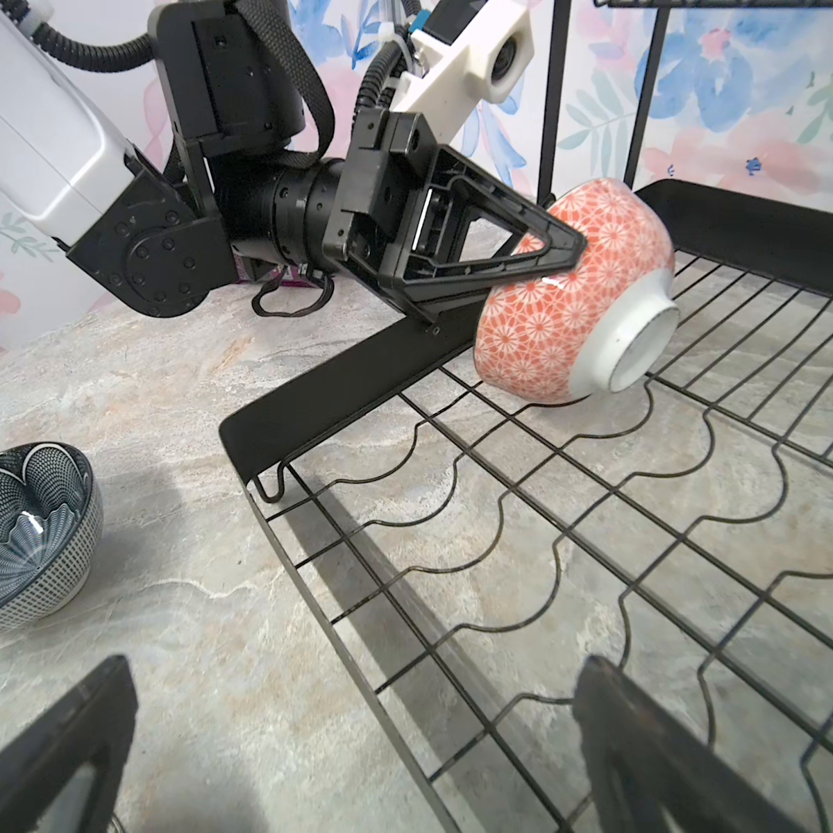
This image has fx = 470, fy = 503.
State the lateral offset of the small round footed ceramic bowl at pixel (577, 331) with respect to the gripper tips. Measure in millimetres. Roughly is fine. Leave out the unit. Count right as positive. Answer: 99
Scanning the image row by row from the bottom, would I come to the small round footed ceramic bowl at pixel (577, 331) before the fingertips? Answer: no
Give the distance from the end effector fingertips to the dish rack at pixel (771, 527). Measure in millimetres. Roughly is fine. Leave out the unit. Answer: 255
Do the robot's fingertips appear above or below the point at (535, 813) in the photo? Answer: above
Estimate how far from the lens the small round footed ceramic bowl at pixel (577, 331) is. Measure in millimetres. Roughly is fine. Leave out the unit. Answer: 217
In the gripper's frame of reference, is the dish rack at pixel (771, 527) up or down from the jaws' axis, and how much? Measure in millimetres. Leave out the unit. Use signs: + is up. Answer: -66
